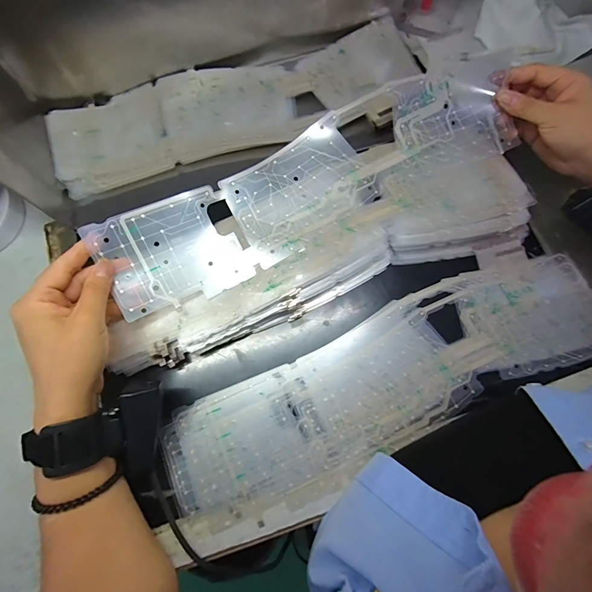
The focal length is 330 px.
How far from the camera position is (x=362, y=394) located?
0.33m

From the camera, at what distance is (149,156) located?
1.313ft

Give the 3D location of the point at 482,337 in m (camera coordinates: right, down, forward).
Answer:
(0.192, 0.043, 0.344)

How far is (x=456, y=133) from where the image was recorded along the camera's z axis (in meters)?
0.36

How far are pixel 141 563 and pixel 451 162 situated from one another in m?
0.47

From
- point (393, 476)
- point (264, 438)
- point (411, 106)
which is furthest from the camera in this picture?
point (411, 106)

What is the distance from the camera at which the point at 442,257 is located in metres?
0.37

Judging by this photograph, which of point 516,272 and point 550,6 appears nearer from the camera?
point 516,272

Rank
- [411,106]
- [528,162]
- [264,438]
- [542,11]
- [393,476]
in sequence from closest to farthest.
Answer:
[393,476]
[264,438]
[411,106]
[528,162]
[542,11]

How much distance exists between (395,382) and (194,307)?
0.21m

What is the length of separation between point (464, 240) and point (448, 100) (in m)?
0.15

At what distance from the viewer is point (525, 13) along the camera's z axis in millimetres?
438

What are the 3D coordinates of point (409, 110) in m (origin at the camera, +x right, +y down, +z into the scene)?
(0.119, -0.196, 0.353)

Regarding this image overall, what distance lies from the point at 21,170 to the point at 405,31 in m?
0.50

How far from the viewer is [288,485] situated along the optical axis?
309 millimetres

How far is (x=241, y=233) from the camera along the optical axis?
1.097ft

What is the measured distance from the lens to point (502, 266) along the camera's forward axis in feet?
1.18

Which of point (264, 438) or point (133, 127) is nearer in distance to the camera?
point (264, 438)

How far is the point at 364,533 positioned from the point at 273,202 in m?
0.29

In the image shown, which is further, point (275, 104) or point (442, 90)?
point (275, 104)

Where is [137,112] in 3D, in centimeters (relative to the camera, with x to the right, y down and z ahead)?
(-19.7, -22.7, 41.5)

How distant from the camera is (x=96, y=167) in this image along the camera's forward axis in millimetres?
395

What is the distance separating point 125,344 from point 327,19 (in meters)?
0.46
